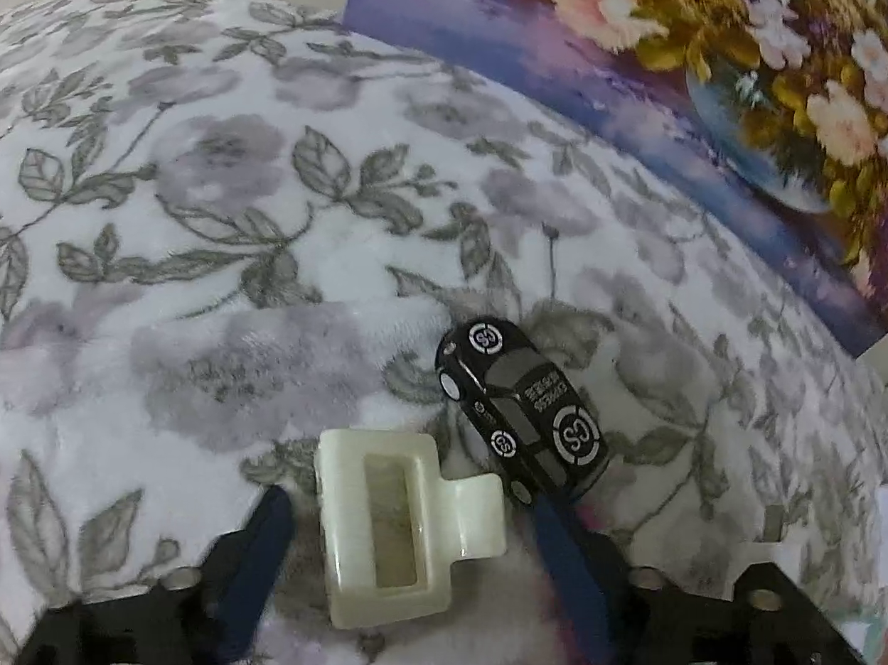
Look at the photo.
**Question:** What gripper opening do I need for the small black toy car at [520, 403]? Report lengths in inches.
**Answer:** About 1.3 in, judging by the image.

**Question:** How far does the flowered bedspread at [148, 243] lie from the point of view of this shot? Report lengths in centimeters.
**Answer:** 14.2 cm or so.

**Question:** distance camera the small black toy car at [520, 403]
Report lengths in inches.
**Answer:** Approximately 5.1 in.

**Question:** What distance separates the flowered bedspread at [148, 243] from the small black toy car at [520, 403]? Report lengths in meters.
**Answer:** My estimate is 0.148 m.

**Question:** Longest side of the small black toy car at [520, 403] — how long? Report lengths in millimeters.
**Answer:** Roughly 68 mm.

